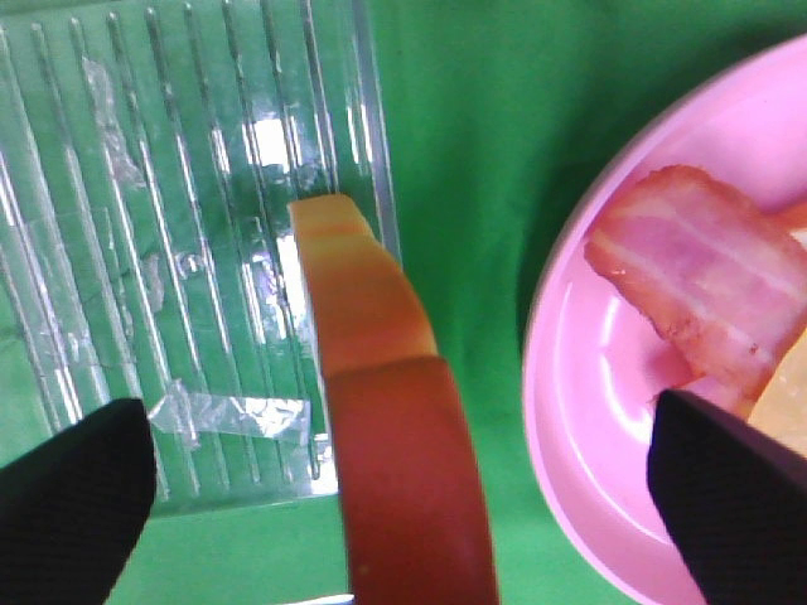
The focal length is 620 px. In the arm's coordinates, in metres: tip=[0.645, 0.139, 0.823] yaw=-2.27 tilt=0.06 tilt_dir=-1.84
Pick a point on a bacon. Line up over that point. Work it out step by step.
Bacon: pixel (715, 271)
Spot straight below the gripper: (382, 280)
Error right in the image ≈ 0.095 m
Error up in the image ≈ 0.012 m
Image right, in the arm's axes = (cos(yaw), sin(yaw)) = (cos(-2.27), sin(-2.27)) = (-0.644, -0.765)
Image up, in the arm's axes = (-sin(yaw), cos(yaw)) = (0.765, -0.644)
Move = error right × image right + error up × image up = 0.095 × (-0.644, -0.765) + 0.012 × (0.765, -0.644) = (-0.052, -0.080) m
Target = tip + move = (0.645, 0.139) + (-0.052, -0.080) = (0.593, 0.059) m
Distance to move = √((-0.052)² + (-0.080)²) = 0.095 m
Already lined up (within 0.02 m)? 0.095 ≥ 0.02, so no
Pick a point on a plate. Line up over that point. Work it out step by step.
Plate: pixel (598, 362)
Spot straight below the gripper: (382, 280)
Error right in the image ≈ 0.072 m
Error up in the image ≈ -0.025 m
Image right, in the arm's axes = (cos(yaw), sin(yaw)) = (cos(-2.27), sin(-2.27)) = (-0.644, -0.765)
Image up, in the arm's axes = (-sin(yaw), cos(yaw)) = (0.765, -0.644)
Move = error right × image right + error up × image up = 0.072 × (-0.644, -0.765) + (-0.025) × (0.765, -0.644) = (-0.065, -0.039) m
Target = tip + move = (0.645, 0.139) + (-0.065, -0.039) = (0.580, 0.100) m
Distance to move = √((-0.065)² + (-0.039)²) = 0.076 m
Already lined up (within 0.02 m)? 0.076 ≥ 0.02, so no
